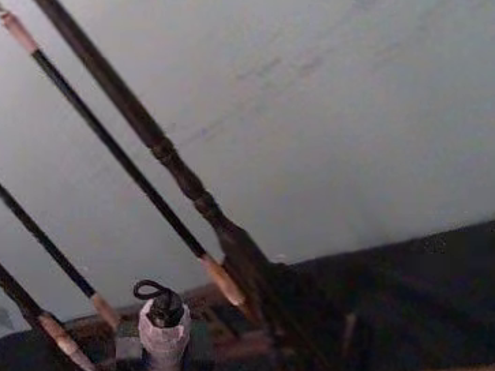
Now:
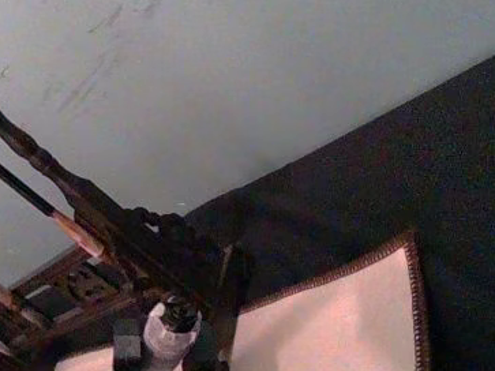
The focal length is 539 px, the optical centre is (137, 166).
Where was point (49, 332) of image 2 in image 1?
hidden
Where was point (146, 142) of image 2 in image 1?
[264, 191]
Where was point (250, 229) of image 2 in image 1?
[369, 299]
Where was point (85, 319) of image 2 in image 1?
hidden
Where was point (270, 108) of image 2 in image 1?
[407, 182]
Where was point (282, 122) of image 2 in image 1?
[416, 197]
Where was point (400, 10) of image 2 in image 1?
out of view
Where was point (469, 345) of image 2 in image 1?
out of view
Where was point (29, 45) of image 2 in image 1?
[170, 79]
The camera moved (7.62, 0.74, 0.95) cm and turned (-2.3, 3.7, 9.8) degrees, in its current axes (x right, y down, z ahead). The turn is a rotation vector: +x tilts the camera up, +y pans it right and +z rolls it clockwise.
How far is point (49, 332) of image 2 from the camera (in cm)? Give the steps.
Match in image 1: hidden, so can't triangulate
Estimated depth ≈ 43.3 cm
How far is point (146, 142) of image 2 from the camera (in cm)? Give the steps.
Match in image 1: (264, 191)
Lens distortion: small
Corrected for the turn = (264, 191) rotated by (2.3, -3.7, -9.8) degrees = (228, 151)
Shift in x = 228 - 146 = 82 px
Pixels from centre = 228 - 137 = 91 px
Depth = (focal length × move right - pixels from centre × move ahead) / shift = (539 × 7.62 - 91 × 0.95) / 82 = (4107.18 - 86.45) / 82 = 4020.73 / 82 = 49.0 cm
